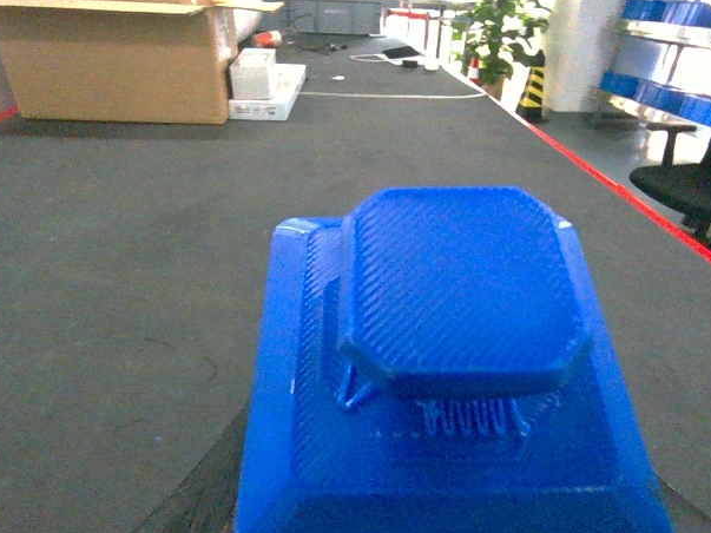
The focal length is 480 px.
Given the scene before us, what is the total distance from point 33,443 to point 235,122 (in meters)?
0.914

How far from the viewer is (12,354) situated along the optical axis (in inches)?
18.38

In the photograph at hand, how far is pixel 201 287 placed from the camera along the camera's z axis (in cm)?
56.8

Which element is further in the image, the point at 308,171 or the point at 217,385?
the point at 308,171

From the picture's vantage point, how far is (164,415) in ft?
1.327

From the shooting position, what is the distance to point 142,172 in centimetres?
87.8

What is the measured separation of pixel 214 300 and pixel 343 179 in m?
0.412

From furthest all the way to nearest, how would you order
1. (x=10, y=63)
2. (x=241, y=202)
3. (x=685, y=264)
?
(x=10, y=63) > (x=241, y=202) > (x=685, y=264)

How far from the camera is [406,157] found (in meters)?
0.998

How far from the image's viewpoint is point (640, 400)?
426 mm

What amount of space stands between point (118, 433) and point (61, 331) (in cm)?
16.6

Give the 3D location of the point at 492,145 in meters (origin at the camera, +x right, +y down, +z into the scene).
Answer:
(0.310, -0.275, 1.074)

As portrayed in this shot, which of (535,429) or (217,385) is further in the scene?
(217,385)

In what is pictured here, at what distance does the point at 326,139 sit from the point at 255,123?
20.9 cm

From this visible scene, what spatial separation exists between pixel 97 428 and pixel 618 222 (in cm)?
77.1

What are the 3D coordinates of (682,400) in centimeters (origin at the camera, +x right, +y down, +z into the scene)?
(30.2, 12.4, 42.8)

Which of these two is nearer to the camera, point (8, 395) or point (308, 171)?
point (8, 395)

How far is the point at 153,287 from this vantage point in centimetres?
56.7

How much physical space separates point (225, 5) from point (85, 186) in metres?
0.517

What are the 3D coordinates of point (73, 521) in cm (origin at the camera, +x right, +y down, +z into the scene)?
(-19.2, 17.5, 32.9)

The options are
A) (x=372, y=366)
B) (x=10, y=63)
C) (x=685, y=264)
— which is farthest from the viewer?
(x=10, y=63)

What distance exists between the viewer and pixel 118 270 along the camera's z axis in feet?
1.961

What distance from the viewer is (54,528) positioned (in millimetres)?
325
